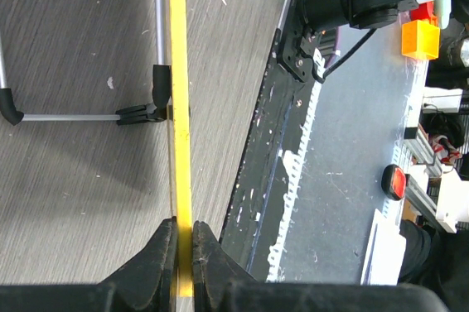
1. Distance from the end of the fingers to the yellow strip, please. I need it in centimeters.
Distance is 2.5 centimeters.
